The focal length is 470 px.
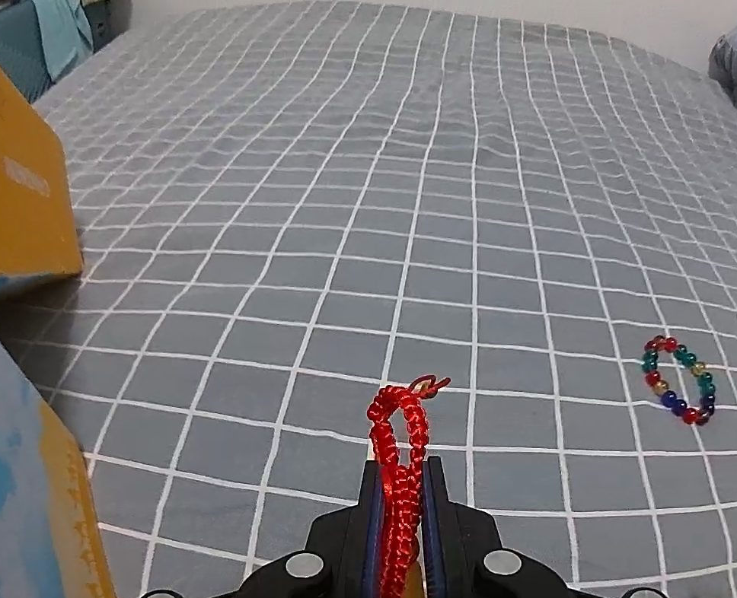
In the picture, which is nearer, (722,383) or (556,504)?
(556,504)

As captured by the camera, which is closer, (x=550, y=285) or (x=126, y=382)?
(x=126, y=382)

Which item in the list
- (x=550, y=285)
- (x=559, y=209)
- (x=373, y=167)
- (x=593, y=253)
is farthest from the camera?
(x=373, y=167)

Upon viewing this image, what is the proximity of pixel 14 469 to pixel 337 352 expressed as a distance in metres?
0.186

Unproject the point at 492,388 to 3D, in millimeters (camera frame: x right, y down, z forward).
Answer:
(70, 50, 255)

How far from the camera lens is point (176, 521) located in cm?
19.1

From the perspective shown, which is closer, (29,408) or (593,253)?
(29,408)

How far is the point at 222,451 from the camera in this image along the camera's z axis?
220 mm

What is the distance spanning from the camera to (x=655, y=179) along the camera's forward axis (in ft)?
1.648

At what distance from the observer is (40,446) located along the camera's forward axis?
15.8 cm

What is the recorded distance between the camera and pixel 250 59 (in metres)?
0.721

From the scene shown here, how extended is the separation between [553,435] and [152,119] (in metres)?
0.631

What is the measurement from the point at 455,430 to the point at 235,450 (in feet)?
0.374

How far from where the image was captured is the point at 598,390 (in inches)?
10.00

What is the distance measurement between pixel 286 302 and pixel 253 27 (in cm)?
77.0

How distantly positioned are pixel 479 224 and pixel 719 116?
73.3 cm

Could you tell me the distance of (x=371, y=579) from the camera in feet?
0.223

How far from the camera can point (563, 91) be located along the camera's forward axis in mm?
677

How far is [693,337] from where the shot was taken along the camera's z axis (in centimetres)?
29.2

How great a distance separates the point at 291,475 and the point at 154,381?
10.3 cm

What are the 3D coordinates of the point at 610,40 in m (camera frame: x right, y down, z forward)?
(0.511, -0.596, 0.824)

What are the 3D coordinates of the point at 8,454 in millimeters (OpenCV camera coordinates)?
(-133, 50, 126)

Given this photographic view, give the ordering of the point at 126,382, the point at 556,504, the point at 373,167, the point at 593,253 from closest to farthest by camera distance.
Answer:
the point at 556,504 → the point at 126,382 → the point at 593,253 → the point at 373,167
